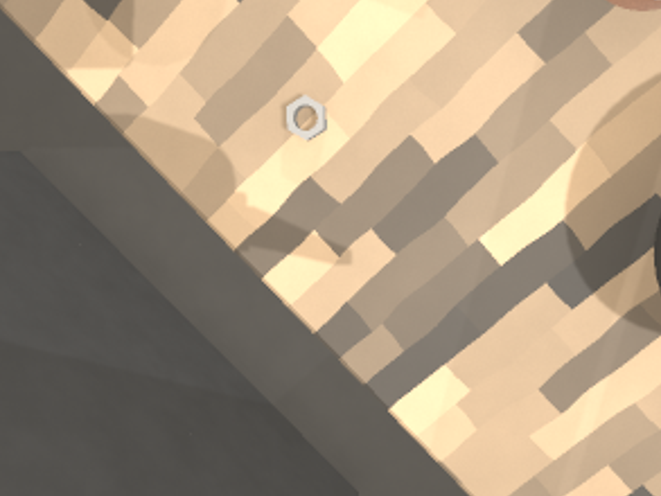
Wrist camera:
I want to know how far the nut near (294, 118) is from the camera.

That's 0.210 m.

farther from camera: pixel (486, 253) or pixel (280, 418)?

That would be pixel (280, 418).

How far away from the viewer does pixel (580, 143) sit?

The camera is 0.204 m from pixel (580, 143).

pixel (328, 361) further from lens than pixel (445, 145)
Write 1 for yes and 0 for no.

1

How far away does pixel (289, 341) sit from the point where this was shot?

0.945 m from the camera.

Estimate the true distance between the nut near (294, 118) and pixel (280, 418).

The distance is about 0.815 m.

